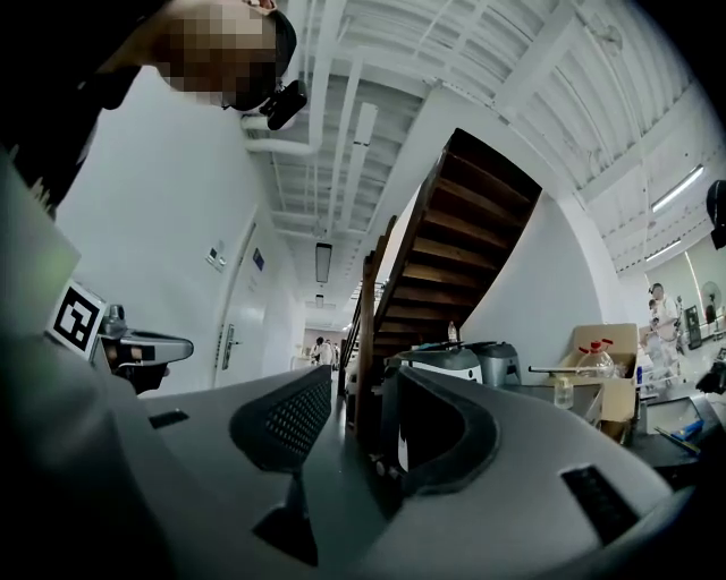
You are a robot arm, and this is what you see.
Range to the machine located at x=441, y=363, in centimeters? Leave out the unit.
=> 92
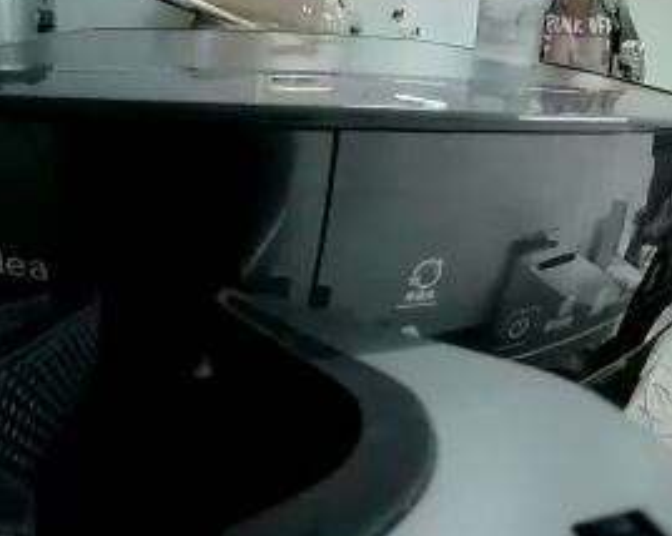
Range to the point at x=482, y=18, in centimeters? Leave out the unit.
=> 34
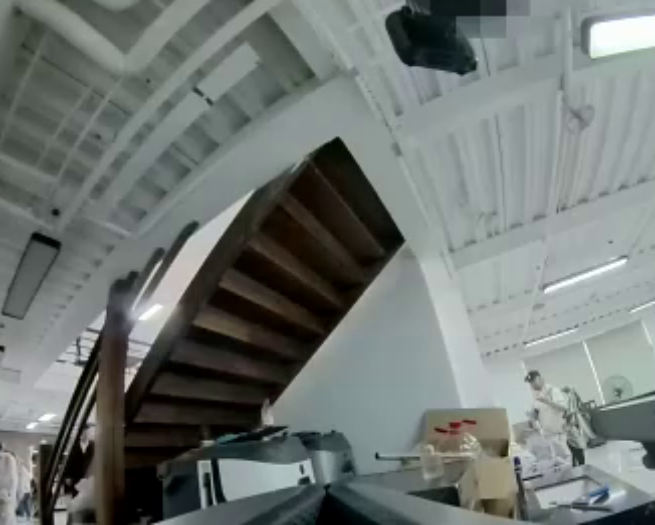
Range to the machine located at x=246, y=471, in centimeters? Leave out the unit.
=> 99
